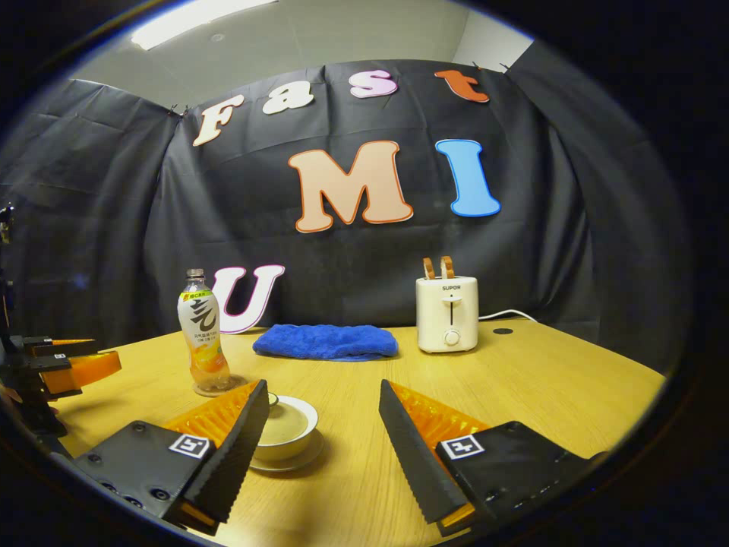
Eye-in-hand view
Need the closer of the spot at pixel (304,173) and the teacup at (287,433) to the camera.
The teacup at (287,433)

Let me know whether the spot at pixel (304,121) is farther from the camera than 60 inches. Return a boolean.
False

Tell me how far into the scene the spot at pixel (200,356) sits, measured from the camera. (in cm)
27 centimetres

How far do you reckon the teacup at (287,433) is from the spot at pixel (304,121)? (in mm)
1097 millimetres

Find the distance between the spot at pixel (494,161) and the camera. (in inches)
27 inches

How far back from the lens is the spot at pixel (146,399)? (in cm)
21 centimetres

